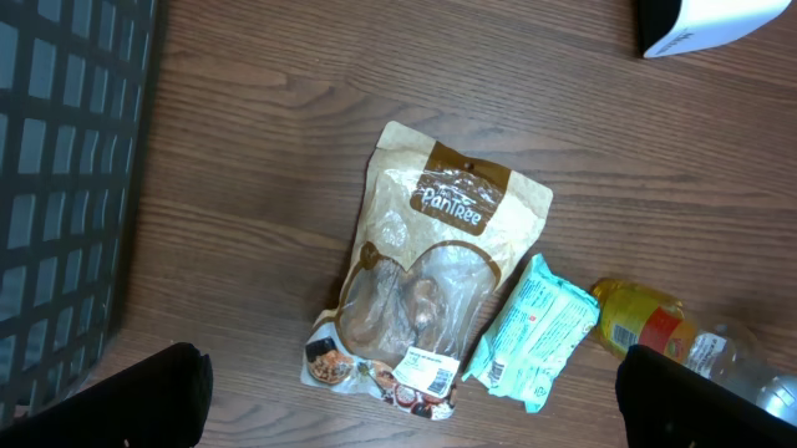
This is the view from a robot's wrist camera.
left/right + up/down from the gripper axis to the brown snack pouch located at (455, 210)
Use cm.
Move 4.4cm to the right and 6.3cm down.
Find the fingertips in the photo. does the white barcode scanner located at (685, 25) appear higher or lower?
In the photo, the white barcode scanner located at (685, 25) appears higher than the fingertips.
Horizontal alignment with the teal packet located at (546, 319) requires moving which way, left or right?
Should be right.
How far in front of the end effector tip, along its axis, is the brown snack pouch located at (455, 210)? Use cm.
I'd say 23.2cm.
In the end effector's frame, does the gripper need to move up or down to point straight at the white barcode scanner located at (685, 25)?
Move up.
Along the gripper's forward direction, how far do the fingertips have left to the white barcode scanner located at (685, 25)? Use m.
0.258m forward.
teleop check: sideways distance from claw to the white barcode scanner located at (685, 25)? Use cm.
20.9cm to the right, approximately.
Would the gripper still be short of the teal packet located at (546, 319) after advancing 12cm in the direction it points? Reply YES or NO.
YES
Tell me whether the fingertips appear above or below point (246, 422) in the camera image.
In the camera image, the fingertips are above point (246, 422).
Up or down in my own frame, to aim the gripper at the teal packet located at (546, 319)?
Move the gripper down.
